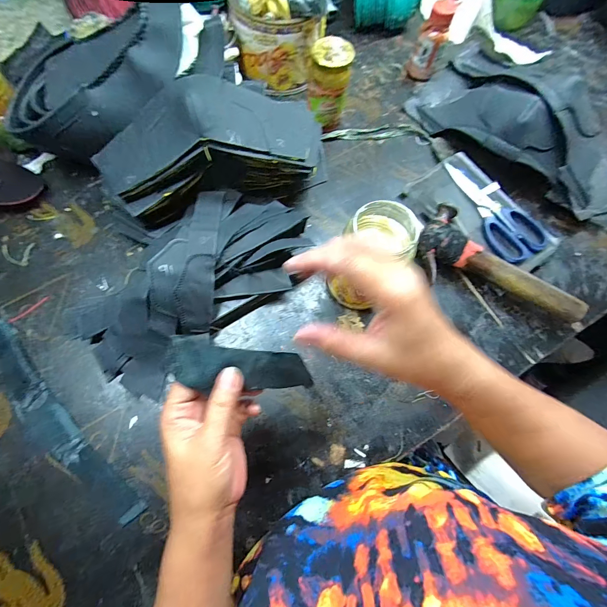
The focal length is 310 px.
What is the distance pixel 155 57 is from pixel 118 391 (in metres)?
0.394

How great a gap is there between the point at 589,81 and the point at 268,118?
644 mm

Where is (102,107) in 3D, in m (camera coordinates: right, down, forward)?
(-0.248, -0.239, 0.390)

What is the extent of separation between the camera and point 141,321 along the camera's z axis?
1.180ft

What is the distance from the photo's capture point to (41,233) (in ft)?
1.434

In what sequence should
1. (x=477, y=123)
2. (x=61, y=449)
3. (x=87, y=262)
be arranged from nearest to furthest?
(x=61, y=449) < (x=87, y=262) < (x=477, y=123)

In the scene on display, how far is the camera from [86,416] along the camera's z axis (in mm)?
354

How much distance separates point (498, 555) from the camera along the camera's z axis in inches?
6.95

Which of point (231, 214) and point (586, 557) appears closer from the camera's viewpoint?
point (586, 557)

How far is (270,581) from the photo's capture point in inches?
9.25

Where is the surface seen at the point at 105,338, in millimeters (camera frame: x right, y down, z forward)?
(-238, 43, 368)

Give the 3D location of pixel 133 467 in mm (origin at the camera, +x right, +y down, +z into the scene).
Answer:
(-191, 185, 338)

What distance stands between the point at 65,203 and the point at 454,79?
0.657m

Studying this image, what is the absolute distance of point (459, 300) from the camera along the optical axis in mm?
441

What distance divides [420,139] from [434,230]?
20.3 centimetres

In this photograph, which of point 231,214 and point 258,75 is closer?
point 231,214

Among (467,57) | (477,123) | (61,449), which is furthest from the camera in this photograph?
(467,57)

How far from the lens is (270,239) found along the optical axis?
39.4 centimetres

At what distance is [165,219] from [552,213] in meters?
0.578

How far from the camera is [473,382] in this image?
23.8 cm

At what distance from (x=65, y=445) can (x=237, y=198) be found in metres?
0.361

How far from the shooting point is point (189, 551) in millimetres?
219

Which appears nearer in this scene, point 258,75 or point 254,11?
point 254,11
